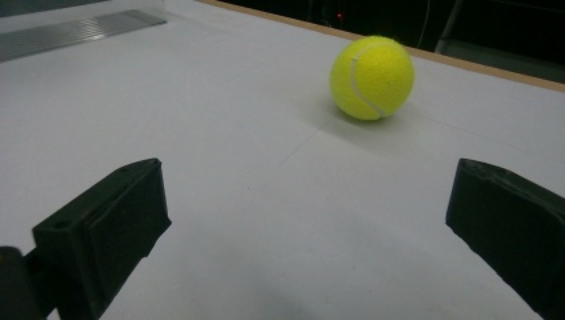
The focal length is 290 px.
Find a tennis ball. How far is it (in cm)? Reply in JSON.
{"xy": [371, 76], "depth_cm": 20.9}
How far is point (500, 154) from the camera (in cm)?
22.4
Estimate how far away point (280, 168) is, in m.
0.199
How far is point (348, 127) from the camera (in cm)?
24.1
